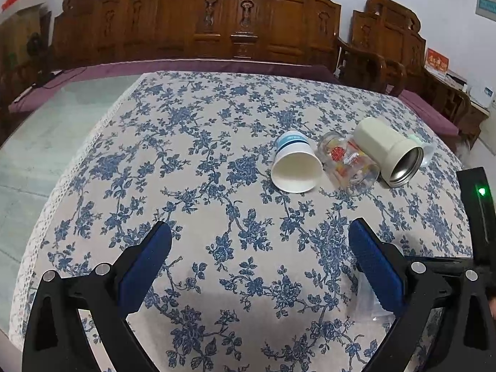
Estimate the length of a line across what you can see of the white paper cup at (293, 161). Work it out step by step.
Physical size ~ 6.7 cm
Edges: (275, 158), (322, 167)
Size in pixels = sqrt((322 - 275)**2 + (167 - 158)**2) = 48 px
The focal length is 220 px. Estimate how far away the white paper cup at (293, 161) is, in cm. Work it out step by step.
Depth = focal length * physical size / size in pixels = 220 * 6.7 / 48 = 30.7 cm
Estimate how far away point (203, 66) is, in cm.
105.0
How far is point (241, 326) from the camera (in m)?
0.17
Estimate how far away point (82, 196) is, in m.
0.25
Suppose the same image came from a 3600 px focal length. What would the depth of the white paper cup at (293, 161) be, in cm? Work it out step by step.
Depth = focal length * physical size / size in pixels = 3600 * 6.7 / 48 = 502.5 cm
